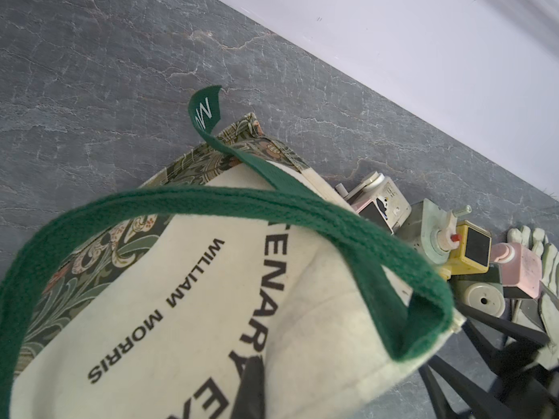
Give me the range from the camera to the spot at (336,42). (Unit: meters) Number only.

0.440

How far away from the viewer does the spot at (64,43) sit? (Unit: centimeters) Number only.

29.8

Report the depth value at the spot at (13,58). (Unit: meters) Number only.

0.273

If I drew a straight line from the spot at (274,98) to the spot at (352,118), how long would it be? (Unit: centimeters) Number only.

14.0

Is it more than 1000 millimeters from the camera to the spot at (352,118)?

Nope.

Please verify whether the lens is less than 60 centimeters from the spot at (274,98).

Yep.

